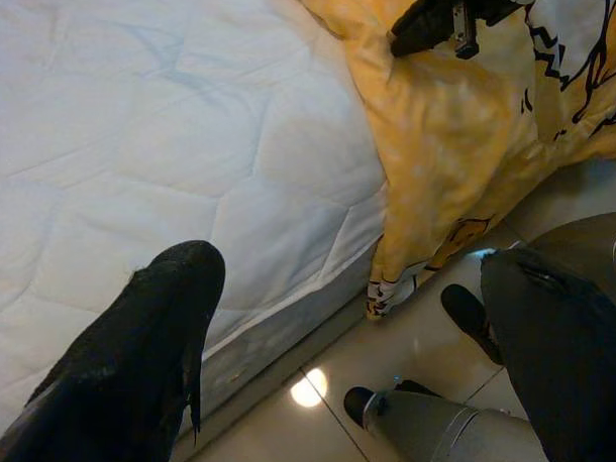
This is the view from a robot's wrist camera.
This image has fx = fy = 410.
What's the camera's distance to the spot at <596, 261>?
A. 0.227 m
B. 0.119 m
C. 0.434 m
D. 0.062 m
C

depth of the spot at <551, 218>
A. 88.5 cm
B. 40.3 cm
A

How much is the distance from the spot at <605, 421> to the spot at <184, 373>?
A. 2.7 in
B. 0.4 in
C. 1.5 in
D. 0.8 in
A

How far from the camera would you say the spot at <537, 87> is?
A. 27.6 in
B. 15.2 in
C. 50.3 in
B

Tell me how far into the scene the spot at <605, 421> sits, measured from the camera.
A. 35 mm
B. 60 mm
B

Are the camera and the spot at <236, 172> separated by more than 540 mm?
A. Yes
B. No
B

